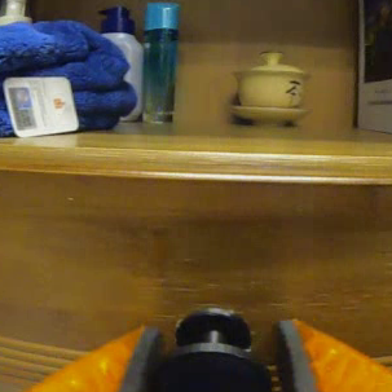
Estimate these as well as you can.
Prompt: In terms of distance from the camera, by what margin does the surface at (371, 194) exceed the surface at (73, 378)?
Response: About 4cm

Prompt: How far is the small lidded cup at (270, 88) from me, looking through this camera?
Response: About 43cm

Prompt: Say which is more distant from the camera: the surface at (39, 268) or the teal bottle at (159, 61).
Response: The teal bottle at (159, 61)

